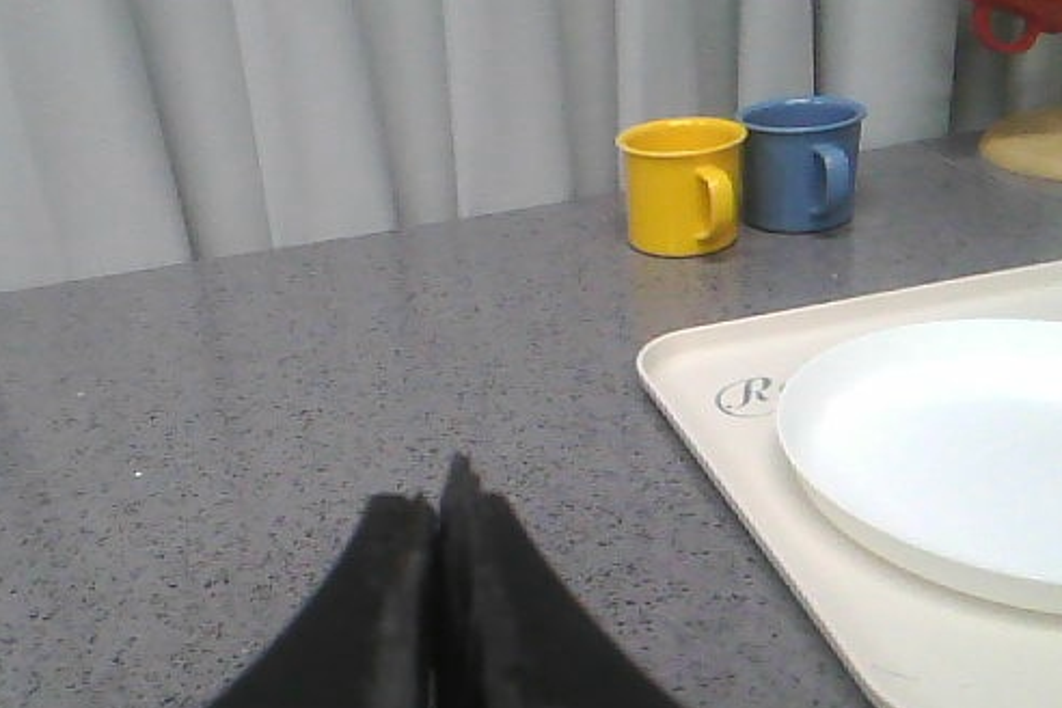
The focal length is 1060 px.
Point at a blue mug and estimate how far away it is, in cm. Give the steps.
Location: (801, 145)
Opposite edges: (745, 164), (855, 164)
Size in the image = 855 - 745 = 110 px
Real size ~ 6.3 cm
Depth = focal length * real size / size in the image = 1060 * 6.3 / 110 = 60.7 cm
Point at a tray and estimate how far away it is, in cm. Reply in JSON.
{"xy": [989, 681], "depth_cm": 31.5}
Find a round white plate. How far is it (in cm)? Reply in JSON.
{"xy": [961, 443], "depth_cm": 42.1}
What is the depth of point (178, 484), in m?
0.476
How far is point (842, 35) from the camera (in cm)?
76.3
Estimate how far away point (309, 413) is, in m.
0.523
